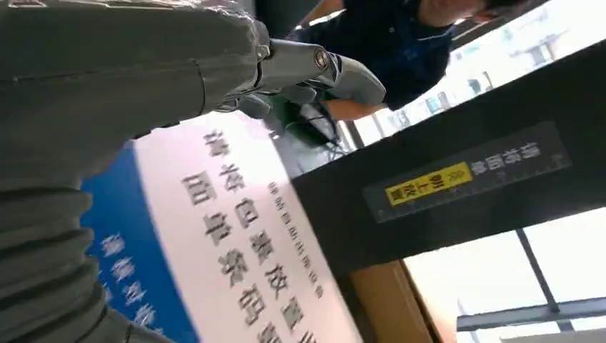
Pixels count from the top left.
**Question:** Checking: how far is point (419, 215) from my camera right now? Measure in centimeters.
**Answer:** 35.9

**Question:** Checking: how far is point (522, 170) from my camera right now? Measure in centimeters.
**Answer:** 30.4

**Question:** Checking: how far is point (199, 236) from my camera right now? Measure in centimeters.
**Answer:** 26.8

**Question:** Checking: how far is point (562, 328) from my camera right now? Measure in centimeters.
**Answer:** 304.3

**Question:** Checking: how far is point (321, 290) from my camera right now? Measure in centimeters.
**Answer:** 39.6

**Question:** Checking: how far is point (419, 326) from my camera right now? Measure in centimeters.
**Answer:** 46.2

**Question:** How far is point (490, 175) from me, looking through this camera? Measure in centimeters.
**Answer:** 31.8

